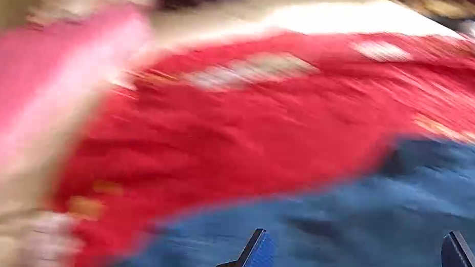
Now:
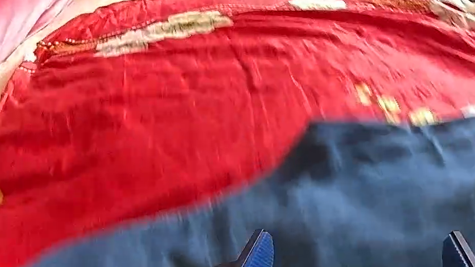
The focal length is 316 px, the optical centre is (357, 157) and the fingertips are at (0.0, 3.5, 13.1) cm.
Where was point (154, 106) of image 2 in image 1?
[257, 127]
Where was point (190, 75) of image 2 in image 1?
[283, 105]
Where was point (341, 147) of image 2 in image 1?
[412, 158]
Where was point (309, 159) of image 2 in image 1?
[388, 166]
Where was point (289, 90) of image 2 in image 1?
[367, 118]
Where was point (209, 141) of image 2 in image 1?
[308, 153]
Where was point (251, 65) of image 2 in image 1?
[333, 99]
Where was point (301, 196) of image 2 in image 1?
[383, 189]
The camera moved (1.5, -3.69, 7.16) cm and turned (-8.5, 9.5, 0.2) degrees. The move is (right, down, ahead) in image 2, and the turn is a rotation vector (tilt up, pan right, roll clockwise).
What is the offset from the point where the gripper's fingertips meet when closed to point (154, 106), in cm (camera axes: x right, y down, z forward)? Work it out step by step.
Match in image 1: (257, 127)
Lens distortion: too large to triangulate
Depth by eye ≈ 24.2 cm
Right of the camera ≈ -18.6 cm
Down from the camera ≈ -4.7 cm
Offset = (right, down, depth) - fingertips = (-18.6, -4.7, 24.2) - (0.0, 3.5, 13.1) = (-18.6, -8.2, 11.1) cm
Would the fingertips close on that exact spot? no
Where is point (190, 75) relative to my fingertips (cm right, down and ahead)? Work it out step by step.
Match in image 1: (283, 105)
Lens distortion: too large to triangulate
Depth by eye ≈ 28.2 cm
Right of the camera ≈ -17.2 cm
Down from the camera ≈ -8.5 cm
Offset = (right, down, depth) - fingertips = (-17.2, -8.5, 28.2) - (0.0, 3.5, 13.1) = (-17.2, -12.0, 15.1) cm
Would the fingertips close on that exact spot? no
